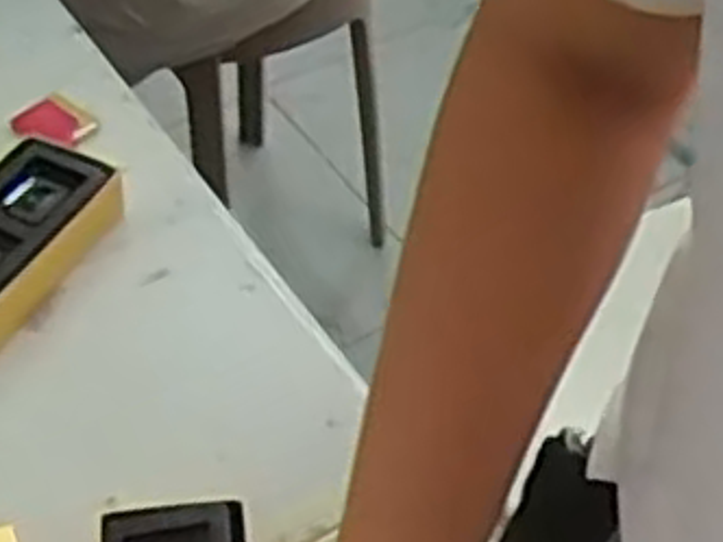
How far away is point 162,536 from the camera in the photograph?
0.508 m

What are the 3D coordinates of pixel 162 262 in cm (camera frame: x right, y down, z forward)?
(-9.8, -0.5, 64.4)

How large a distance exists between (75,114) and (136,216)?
87 mm

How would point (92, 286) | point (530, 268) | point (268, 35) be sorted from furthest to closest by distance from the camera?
1. point (268, 35)
2. point (92, 286)
3. point (530, 268)

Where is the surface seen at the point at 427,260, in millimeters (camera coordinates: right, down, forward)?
(20, -3, 389)

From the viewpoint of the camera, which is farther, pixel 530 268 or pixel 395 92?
pixel 395 92

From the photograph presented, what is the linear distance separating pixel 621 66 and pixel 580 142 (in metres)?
0.025

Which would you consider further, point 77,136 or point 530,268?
point 77,136

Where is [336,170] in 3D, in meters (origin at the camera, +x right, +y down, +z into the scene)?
(-0.032, -0.129, 1.674)

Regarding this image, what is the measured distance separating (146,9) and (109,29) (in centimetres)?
3.7

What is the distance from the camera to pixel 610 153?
38.6 cm

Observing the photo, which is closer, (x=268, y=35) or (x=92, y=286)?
(x=92, y=286)

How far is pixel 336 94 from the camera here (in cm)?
182.0

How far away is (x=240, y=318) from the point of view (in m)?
0.629

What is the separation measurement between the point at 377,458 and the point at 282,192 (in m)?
1.304

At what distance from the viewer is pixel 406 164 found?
5.599 feet

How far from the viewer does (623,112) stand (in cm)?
38.2

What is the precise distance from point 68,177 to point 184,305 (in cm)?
8.7

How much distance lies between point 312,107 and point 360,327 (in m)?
0.405

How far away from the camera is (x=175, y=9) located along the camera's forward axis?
113.8cm

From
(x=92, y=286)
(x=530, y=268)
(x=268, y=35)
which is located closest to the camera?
(x=530, y=268)

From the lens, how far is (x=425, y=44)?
1.806 metres

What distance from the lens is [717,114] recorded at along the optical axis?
30.0 cm
